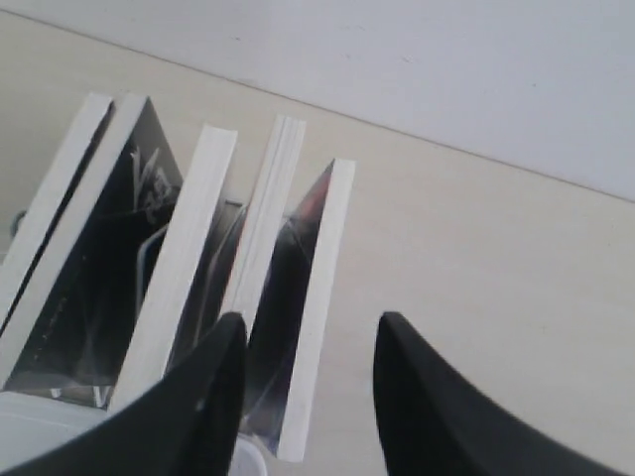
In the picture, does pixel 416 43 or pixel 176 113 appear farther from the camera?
pixel 176 113

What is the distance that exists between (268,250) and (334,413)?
0.240 m

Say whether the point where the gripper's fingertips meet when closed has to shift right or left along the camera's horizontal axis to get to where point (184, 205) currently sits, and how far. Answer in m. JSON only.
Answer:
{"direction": "left", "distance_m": 0.062}

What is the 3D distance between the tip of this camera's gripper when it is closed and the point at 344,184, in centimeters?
14.1

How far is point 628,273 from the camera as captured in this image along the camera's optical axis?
498 millimetres

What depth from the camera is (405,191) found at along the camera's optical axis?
0.485 m

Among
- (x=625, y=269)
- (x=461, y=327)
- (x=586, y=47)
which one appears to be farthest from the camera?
(x=625, y=269)

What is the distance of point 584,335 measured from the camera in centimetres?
47.2

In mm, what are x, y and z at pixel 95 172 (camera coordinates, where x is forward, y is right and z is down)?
(232, -104, -22)

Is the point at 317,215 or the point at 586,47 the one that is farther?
the point at 586,47

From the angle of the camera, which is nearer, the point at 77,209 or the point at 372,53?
the point at 77,209

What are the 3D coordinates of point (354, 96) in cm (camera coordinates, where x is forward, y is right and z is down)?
(46.8, 3.7, -11.6)

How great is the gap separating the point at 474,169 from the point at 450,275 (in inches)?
4.59

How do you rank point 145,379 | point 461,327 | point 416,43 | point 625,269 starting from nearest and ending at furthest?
point 145,379, point 416,43, point 461,327, point 625,269

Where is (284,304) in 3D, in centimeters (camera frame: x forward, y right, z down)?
(27.3, -1.8, 4.9)

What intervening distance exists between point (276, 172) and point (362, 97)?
0.249 meters

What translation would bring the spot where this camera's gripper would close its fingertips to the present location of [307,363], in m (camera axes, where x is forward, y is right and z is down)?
(0.101, -0.003, 0.034)

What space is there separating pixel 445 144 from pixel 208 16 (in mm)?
260

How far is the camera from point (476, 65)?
0.388 meters

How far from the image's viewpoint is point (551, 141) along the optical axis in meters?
0.459

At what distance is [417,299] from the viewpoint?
17.90 inches

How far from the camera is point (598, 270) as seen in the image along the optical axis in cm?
49.4

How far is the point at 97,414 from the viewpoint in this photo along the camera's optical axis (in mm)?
380

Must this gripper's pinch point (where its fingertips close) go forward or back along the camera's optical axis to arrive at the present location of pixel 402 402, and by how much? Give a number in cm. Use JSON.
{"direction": "back", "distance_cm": 2.6}

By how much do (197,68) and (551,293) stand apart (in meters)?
0.409

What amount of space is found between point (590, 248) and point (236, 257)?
1.363 ft

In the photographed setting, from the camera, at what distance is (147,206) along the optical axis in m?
0.295
